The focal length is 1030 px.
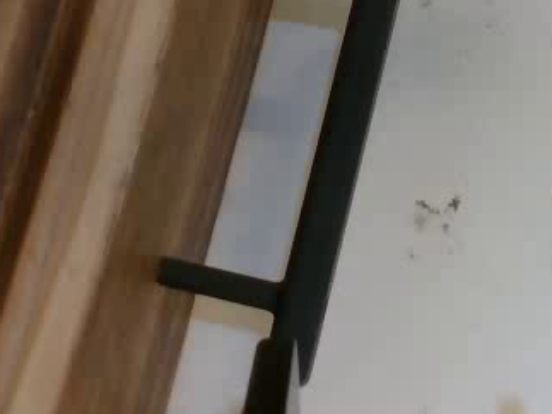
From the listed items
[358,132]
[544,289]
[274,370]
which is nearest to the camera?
[274,370]

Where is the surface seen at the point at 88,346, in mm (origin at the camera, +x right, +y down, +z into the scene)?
(-52, 39, 294)

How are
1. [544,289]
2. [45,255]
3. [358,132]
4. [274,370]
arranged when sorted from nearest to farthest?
[274,370]
[45,255]
[358,132]
[544,289]

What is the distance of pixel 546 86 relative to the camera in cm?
40.2

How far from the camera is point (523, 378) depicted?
38.0 cm

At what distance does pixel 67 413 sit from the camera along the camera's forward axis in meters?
0.291

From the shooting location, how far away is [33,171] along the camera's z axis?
0.286m

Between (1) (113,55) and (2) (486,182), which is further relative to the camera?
(2) (486,182)

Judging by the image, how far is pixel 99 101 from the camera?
0.294 metres

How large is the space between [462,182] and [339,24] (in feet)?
0.275

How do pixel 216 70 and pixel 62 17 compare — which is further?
pixel 216 70

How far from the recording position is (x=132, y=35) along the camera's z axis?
0.298 m

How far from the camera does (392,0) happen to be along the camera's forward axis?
350mm

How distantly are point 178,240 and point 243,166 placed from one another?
6.4 cm

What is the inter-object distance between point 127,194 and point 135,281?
3.8 centimetres

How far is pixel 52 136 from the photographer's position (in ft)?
0.950

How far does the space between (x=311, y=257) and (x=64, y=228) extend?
0.275ft

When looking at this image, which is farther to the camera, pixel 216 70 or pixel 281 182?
pixel 281 182

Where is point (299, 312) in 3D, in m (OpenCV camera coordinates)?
(0.008, 0.034, 0.332)

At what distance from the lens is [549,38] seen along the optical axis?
0.406m

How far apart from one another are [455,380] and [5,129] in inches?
7.59

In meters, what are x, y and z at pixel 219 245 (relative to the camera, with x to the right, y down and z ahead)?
(-0.022, 0.015, 0.412)

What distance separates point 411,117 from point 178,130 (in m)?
0.115
